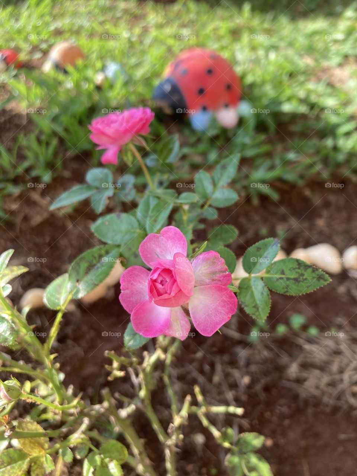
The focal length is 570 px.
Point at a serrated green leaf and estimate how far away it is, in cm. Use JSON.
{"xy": [294, 277], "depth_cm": 29.4}
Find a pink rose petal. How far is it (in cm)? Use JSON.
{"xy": [211, 307], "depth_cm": 26.4}
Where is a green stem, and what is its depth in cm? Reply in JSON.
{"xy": [50, 403], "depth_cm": 29.8}
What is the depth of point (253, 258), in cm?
31.5
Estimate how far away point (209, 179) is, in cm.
36.8
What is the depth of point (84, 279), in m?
0.316
